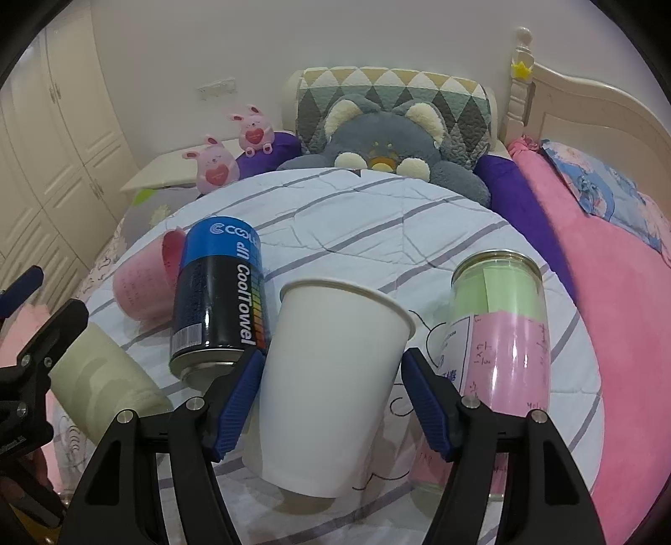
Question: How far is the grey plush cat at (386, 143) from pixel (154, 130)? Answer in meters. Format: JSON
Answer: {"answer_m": 1.48}

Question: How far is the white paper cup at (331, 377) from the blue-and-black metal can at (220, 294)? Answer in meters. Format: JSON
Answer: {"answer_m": 0.08}

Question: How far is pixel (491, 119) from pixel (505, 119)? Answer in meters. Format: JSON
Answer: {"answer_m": 0.18}

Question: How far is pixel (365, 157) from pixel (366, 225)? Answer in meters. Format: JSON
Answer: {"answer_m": 0.53}

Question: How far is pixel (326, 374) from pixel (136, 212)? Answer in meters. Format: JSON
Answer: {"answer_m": 1.23}

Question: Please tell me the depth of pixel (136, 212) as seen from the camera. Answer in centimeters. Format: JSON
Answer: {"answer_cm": 88}

